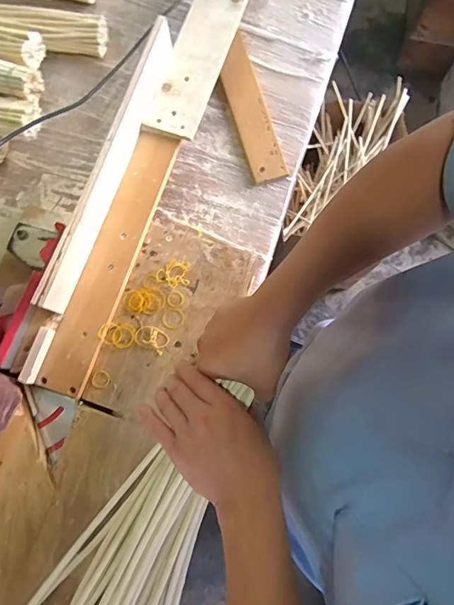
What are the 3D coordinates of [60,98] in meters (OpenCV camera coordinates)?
(-0.311, -0.382, 0.765)

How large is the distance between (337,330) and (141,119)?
1.322 feet

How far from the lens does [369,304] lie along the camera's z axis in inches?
16.58

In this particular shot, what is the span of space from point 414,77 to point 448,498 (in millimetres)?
1735

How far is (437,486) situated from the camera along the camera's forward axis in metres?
0.242

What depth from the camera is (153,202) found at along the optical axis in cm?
58.0

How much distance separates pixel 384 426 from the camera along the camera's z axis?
0.308 meters

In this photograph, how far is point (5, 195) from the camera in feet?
2.383

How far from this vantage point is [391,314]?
0.366 metres

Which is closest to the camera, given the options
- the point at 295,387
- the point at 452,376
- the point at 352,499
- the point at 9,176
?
the point at 452,376

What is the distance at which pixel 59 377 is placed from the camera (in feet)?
1.734

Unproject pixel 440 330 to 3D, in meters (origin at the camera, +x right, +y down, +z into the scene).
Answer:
(0.147, 0.019, 0.289)

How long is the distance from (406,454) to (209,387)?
0.631 ft

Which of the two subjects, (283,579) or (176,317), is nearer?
(283,579)

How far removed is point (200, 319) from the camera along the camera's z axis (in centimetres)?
55.4

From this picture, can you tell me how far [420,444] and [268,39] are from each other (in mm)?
774

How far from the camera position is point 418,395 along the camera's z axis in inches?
11.27

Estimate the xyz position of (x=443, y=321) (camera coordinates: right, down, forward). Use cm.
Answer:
(15.0, 1.3, 29.1)

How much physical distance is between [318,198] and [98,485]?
0.903 metres

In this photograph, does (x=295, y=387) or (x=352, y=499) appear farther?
(x=295, y=387)

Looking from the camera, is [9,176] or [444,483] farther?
[9,176]

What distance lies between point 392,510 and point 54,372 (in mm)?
420

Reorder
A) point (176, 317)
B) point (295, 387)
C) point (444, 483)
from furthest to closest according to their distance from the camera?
point (176, 317) → point (295, 387) → point (444, 483)
